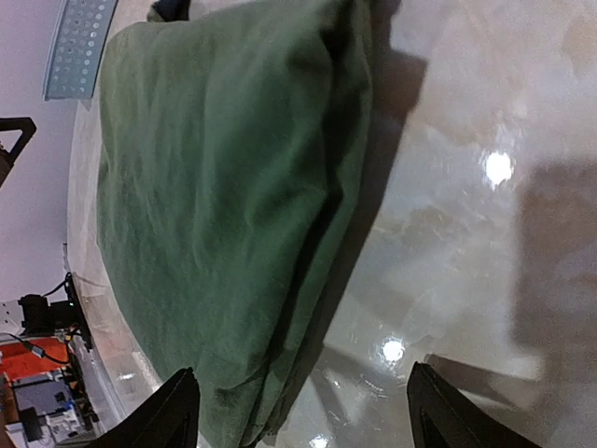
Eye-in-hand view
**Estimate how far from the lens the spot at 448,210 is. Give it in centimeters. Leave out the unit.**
9

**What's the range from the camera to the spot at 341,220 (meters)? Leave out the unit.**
0.10

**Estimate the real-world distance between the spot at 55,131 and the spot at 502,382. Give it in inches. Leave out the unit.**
31

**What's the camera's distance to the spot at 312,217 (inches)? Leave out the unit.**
4

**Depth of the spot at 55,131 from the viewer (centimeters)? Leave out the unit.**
53

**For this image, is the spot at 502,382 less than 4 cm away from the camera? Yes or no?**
No.

